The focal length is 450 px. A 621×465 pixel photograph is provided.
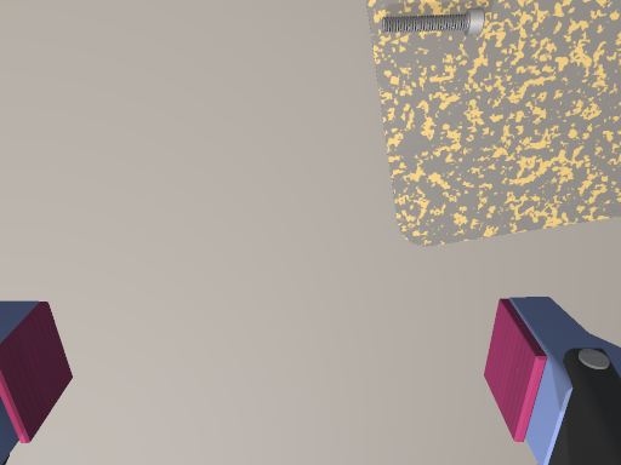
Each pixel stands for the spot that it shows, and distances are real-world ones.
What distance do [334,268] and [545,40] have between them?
133mm

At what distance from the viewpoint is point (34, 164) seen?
211mm

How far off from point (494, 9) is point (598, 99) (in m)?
0.058

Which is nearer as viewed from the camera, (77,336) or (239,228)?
(239,228)

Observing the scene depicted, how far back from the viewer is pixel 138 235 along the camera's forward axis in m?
0.226

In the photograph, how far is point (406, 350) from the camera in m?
0.251

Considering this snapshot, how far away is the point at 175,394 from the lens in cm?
27.5

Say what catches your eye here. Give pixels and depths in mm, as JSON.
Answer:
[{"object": "bolt", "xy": [437, 22], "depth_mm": 169}]

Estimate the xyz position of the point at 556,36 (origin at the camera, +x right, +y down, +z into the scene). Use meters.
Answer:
(0.095, -0.076, 0.176)

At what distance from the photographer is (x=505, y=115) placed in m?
0.190

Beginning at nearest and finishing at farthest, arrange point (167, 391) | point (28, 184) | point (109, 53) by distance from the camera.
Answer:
point (109, 53) < point (28, 184) < point (167, 391)

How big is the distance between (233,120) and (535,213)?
0.470ft

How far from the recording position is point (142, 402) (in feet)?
0.918

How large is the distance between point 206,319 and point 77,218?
3.27 inches

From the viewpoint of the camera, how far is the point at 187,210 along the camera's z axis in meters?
0.218

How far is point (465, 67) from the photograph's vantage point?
18.2 centimetres

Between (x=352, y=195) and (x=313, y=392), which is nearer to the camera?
(x=352, y=195)

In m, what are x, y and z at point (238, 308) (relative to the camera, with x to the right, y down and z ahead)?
(-0.039, 0.041, 0.243)
